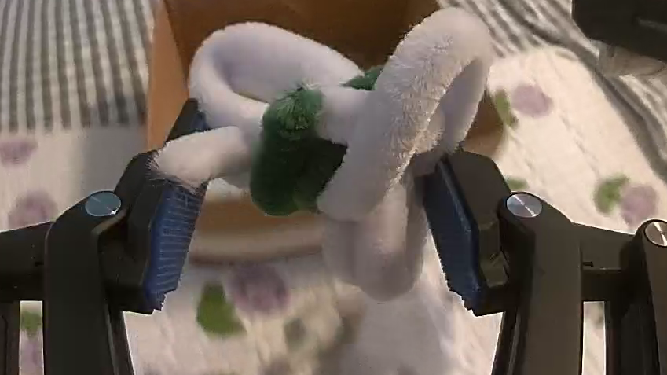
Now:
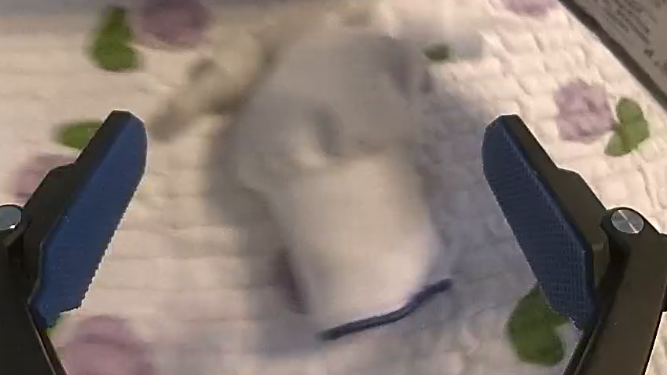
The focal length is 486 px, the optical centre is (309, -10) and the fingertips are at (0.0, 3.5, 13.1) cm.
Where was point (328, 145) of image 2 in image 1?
out of view
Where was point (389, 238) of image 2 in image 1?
out of view
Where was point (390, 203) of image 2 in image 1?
out of view
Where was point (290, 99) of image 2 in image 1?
[375, 357]
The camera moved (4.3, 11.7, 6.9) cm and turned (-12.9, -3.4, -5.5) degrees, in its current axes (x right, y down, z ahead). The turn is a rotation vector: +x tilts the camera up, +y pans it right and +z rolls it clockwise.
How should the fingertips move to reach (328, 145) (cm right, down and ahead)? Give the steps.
Match in image 1: out of view, so can't triangulate
Estimated depth ~ 17.0 cm
Right of the camera ~ 0.7 cm
Down from the camera ~ 5.6 cm
From the fingertips = (right, down, depth) - fingertips = (0.7, 5.6, 17.0) - (0.0, 3.5, 13.1) = (0.7, 2.1, 3.9) cm
If I closed now, would that point be between the fingertips? no
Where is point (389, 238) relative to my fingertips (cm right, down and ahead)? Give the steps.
Match in image 1: out of view, so can't triangulate
Estimated depth ~ 15.4 cm
Right of the camera ~ 2.8 cm
Down from the camera ~ 8.7 cm
From the fingertips = (right, down, depth) - fingertips = (2.8, 8.7, 15.4) - (0.0, 3.5, 13.1) = (2.8, 5.2, 2.3) cm
If I closed now, would that point be between the fingertips? no
